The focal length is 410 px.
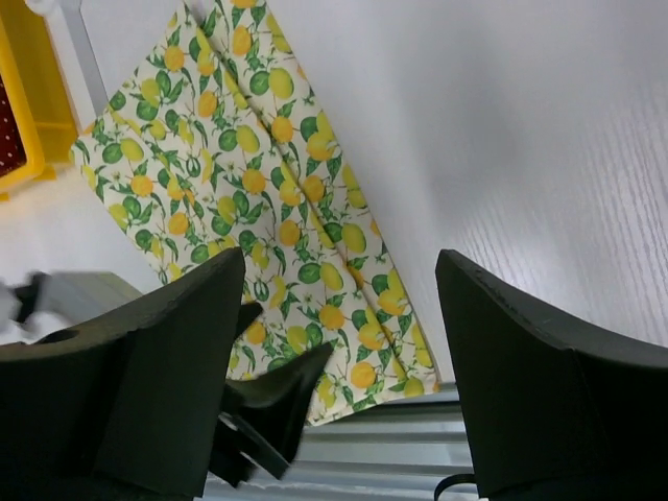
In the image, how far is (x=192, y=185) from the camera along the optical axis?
0.376 m

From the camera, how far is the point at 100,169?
41.9 centimetres

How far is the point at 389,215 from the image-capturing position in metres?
0.298

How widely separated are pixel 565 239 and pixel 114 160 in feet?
1.347

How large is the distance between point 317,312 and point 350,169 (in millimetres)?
118

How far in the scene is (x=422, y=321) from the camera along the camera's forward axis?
0.969ft

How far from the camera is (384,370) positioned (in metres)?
0.314

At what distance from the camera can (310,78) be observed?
312 mm

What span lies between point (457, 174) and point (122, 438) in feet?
0.808

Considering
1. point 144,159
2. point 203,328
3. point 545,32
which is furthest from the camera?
point 144,159

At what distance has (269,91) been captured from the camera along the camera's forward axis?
329 millimetres

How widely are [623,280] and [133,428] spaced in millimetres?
265

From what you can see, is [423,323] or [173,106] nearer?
[423,323]

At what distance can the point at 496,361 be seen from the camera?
0.313 feet

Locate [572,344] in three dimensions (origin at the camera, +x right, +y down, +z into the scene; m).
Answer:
(0.040, 0.018, 0.070)

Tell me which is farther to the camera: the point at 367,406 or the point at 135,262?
the point at 135,262

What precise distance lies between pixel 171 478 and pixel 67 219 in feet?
1.614

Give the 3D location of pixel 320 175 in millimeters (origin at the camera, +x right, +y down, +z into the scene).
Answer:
(-17, -52, 319)

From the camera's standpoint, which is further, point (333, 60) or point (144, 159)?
point (144, 159)

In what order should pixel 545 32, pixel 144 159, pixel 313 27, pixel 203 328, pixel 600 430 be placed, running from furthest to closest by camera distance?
pixel 144 159 → pixel 313 27 → pixel 545 32 → pixel 203 328 → pixel 600 430

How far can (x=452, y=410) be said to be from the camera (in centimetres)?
29.8

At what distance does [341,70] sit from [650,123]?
0.196m

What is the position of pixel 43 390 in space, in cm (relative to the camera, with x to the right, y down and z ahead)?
(-4.0, 2.0, 5.3)
